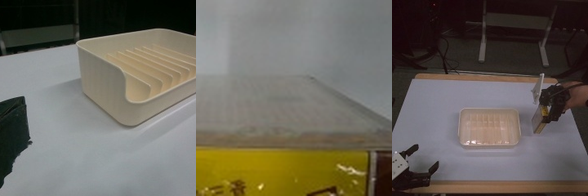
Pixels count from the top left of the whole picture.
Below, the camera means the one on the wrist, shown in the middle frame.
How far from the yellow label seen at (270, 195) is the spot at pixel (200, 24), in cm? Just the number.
20.5
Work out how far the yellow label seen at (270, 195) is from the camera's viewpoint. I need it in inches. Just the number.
3.1
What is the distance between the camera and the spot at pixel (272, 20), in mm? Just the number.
275
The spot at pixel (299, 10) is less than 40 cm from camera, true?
Yep
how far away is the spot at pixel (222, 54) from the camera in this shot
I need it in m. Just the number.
0.271
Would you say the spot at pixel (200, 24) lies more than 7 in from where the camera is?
Yep
